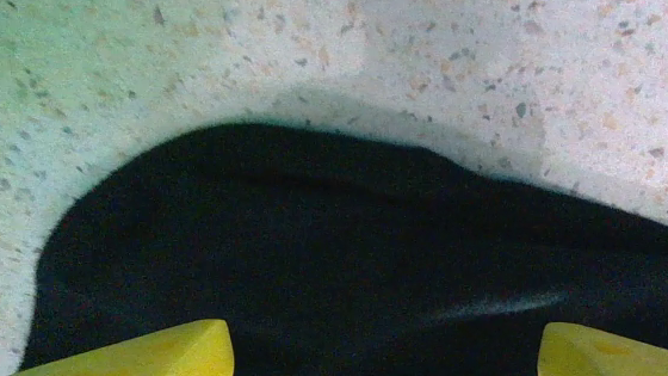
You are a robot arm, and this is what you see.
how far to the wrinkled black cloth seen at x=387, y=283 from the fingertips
~38 mm

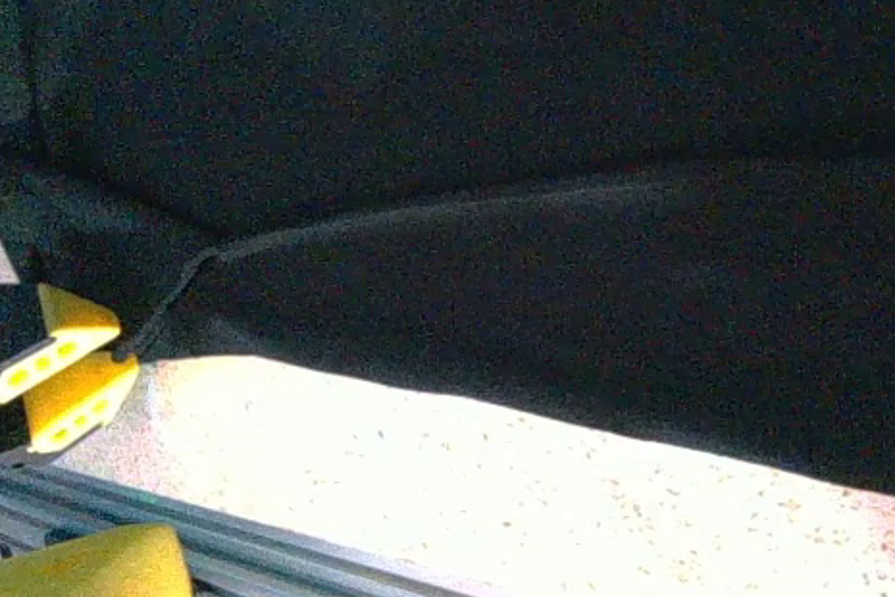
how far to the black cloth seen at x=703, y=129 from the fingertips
~158 mm

